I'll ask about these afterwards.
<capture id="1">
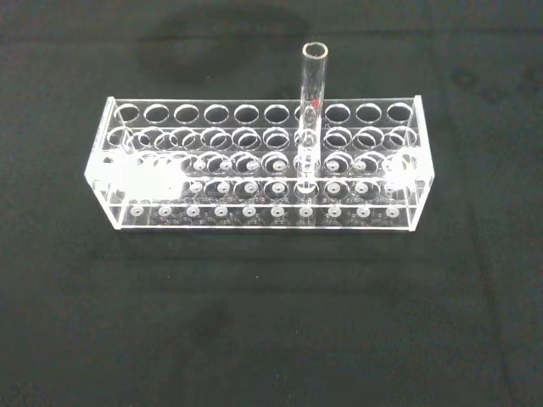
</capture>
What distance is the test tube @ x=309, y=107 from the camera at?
roughly 367 millimetres
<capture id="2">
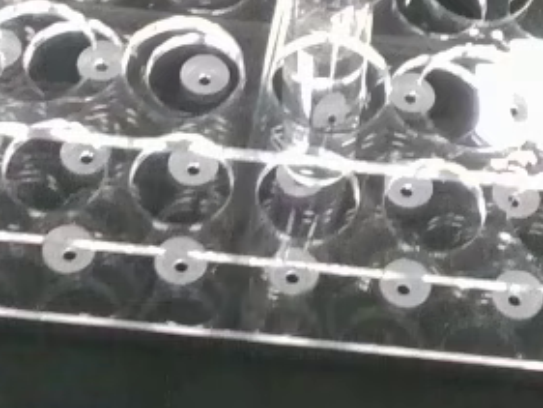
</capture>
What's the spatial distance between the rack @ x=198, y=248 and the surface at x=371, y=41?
roughly 48 millimetres
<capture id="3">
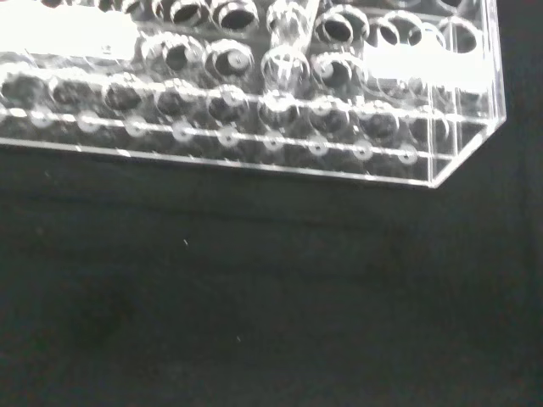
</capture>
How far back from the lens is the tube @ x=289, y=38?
roughly 224 millimetres
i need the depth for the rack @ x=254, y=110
roughly 244 millimetres
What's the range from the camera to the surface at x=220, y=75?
roughly 228 millimetres
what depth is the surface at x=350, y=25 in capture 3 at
roughly 242 millimetres
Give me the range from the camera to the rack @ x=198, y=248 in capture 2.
roughly 217 millimetres
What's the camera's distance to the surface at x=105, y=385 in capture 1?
roughly 363 millimetres
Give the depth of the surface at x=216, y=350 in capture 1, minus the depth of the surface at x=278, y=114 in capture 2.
168 millimetres
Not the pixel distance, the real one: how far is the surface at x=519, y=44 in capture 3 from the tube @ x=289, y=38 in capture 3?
roughly 169 millimetres
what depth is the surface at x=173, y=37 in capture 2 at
roughly 216 millimetres
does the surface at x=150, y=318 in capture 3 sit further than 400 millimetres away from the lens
no
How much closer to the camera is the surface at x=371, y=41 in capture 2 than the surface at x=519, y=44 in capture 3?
107 millimetres
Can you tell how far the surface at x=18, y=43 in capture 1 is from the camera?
roughly 574 millimetres
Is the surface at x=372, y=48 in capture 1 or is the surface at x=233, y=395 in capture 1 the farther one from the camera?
the surface at x=372, y=48 in capture 1
